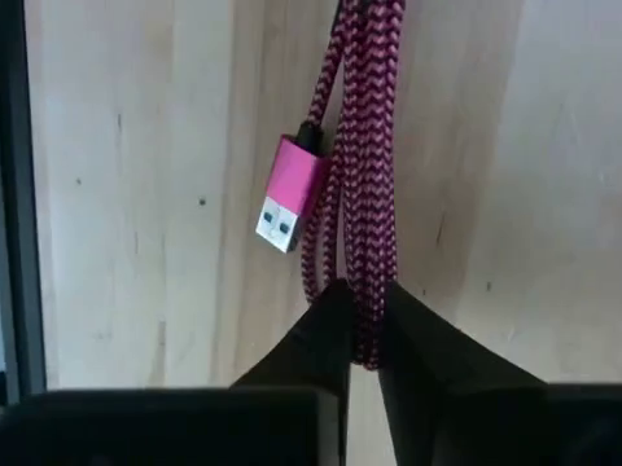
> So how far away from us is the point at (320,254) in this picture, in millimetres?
112 millimetres
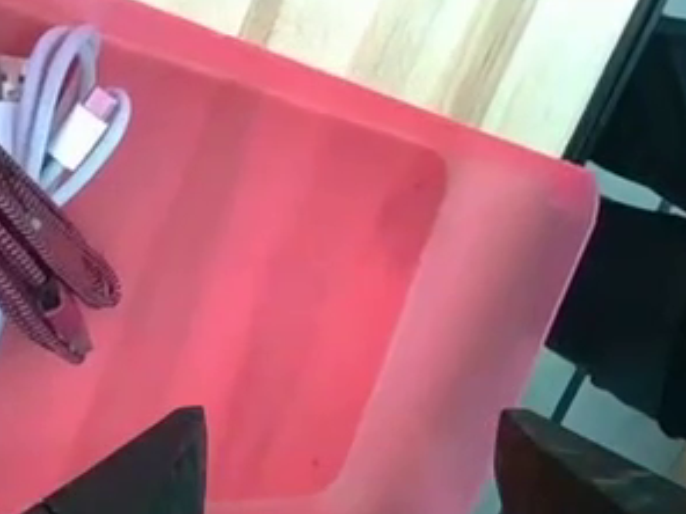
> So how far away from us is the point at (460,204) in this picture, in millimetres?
327 millimetres
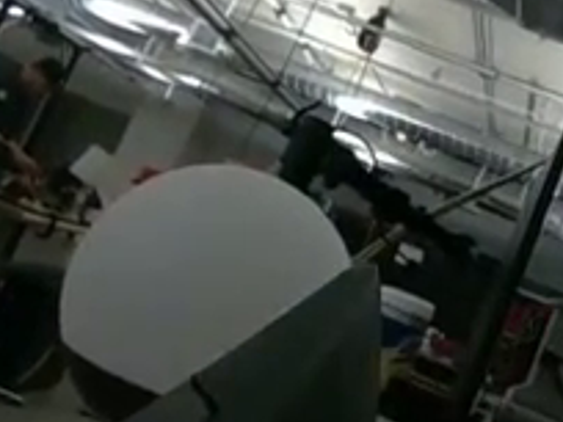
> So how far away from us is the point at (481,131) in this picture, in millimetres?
5191 millimetres
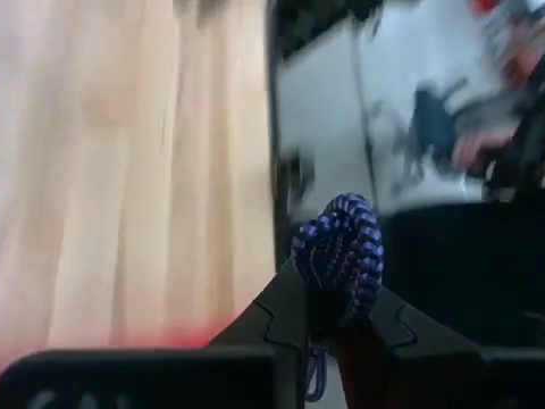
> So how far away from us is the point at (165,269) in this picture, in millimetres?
347 millimetres
